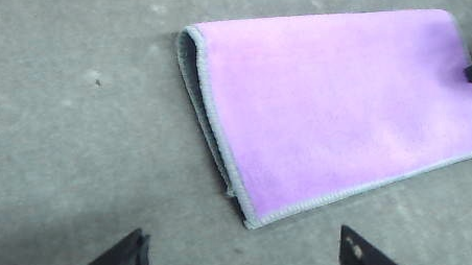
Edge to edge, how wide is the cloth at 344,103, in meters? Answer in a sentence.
The width across the cloth at 344,103 works out to 0.128 meters.
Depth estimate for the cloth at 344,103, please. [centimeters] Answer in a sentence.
From where the picture was taken, the cloth at 344,103 is about 32.4 centimeters away.
